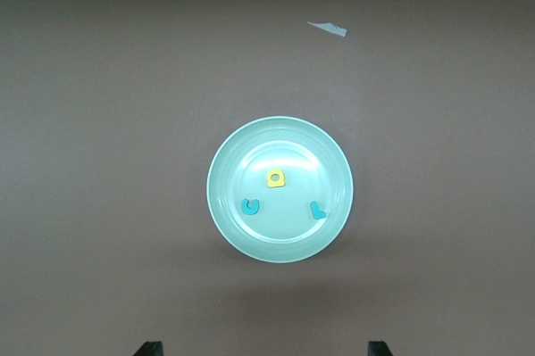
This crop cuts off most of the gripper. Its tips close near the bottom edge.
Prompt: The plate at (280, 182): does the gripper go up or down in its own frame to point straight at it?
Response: Up.

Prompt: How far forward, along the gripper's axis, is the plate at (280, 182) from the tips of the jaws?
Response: 32.8 cm.

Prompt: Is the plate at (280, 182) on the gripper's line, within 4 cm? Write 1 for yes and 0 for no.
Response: 0

